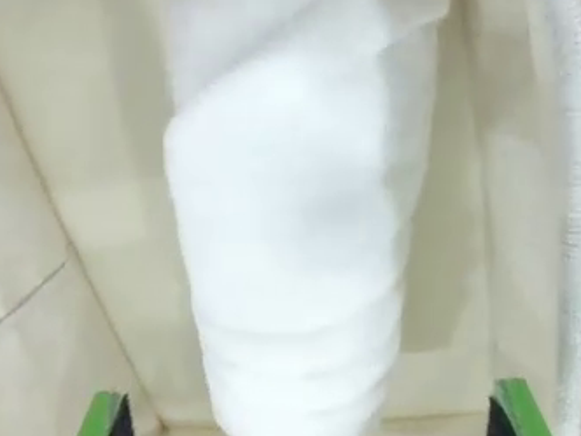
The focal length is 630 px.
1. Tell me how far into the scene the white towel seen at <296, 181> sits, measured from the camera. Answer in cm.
Roughly 18.4 cm.
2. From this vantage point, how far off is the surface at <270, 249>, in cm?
Estimated at 19.8 cm.
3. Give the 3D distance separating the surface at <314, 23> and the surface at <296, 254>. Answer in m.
Just about 0.072 m.
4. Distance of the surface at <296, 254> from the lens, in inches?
Maybe 7.8 in.
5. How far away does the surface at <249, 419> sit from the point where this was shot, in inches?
About 9.7 in.
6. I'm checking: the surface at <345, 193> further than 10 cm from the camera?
yes
